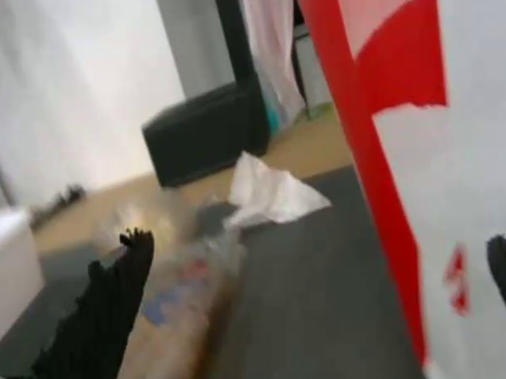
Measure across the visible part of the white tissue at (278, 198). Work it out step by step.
True size ≈ 11.1 cm
Opposite edges: (231, 189), (323, 208)
Size in pixels = √((323 - 231)² + (208 - 189)²) = 94 px
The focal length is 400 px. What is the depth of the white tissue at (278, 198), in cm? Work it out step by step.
Depth = focal length × true size / size in pixels = 400 × 11.1 / 94 = 47.2 cm
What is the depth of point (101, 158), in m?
0.941
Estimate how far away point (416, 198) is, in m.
0.166
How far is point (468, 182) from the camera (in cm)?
14.7
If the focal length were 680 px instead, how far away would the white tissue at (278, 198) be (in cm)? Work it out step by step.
Depth = focal length × true size / size in pixels = 680 × 11.1 / 94 = 80.3 cm
